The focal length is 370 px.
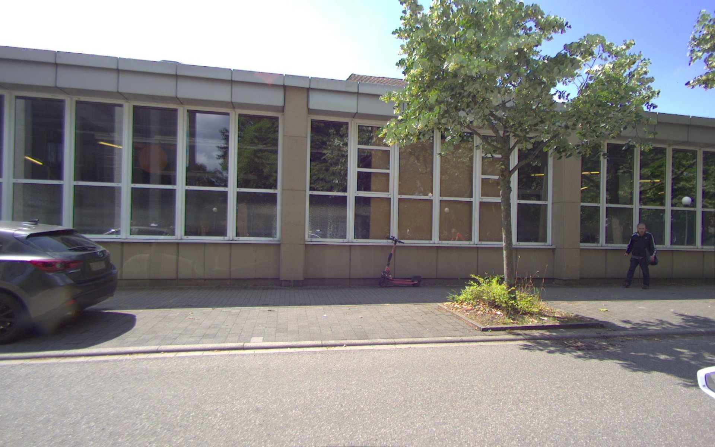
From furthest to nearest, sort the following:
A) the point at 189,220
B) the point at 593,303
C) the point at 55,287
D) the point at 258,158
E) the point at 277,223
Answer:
the point at 258,158 > the point at 189,220 > the point at 277,223 > the point at 593,303 > the point at 55,287

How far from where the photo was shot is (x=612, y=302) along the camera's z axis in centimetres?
757

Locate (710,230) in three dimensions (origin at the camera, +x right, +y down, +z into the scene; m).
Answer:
(12.92, 0.13, 13.52)

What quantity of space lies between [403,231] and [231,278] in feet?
14.9

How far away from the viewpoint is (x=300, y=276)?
352 inches

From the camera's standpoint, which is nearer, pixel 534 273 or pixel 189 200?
pixel 534 273

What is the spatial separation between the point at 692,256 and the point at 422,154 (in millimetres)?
9318

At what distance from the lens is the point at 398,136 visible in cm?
591

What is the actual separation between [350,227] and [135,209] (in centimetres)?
561

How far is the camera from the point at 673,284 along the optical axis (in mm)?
10290

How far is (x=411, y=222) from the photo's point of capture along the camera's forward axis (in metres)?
9.90

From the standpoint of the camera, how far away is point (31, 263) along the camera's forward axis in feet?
15.0

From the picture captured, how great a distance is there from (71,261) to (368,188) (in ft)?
20.9

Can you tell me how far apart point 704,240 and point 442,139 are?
10.9 m

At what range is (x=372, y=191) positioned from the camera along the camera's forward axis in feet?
31.5

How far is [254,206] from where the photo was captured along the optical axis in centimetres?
898

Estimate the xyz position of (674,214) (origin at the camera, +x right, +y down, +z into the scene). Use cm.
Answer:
(1088, -39, 1270)

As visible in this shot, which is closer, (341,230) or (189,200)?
(341,230)

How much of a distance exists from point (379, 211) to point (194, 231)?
197 inches

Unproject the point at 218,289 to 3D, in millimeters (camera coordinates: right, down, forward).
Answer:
(-3061, 1319, 7898)

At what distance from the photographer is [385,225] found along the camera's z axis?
980cm

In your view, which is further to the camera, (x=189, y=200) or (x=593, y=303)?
(x=189, y=200)

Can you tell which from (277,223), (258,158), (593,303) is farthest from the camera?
(258,158)
